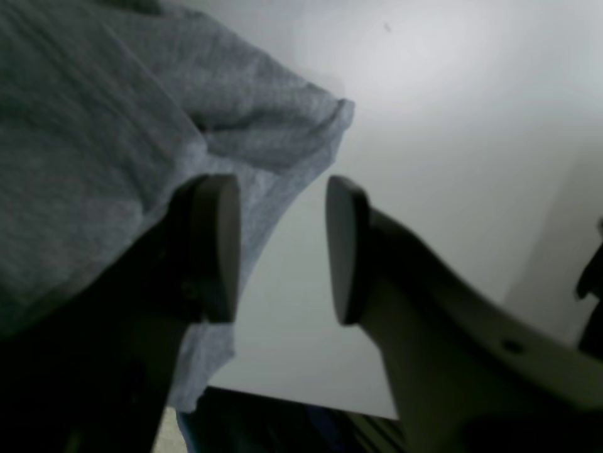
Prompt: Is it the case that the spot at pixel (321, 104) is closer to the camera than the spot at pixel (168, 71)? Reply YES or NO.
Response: NO

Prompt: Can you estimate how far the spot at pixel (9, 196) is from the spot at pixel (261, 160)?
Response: 12.8 centimetres

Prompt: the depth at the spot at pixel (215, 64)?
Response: 18.5 centimetres

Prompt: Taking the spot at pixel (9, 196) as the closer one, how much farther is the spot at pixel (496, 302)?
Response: 24.7 centimetres

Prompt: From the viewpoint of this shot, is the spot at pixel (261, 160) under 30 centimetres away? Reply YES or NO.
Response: YES

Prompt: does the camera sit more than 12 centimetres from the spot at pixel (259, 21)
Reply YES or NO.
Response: YES

